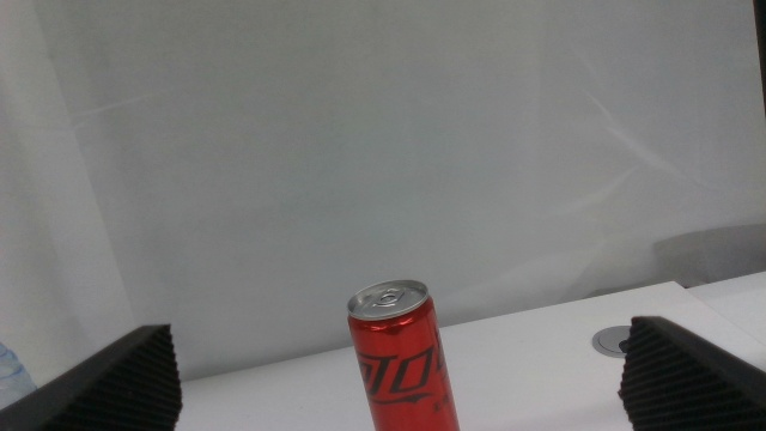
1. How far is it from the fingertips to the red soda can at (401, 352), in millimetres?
191 millimetres
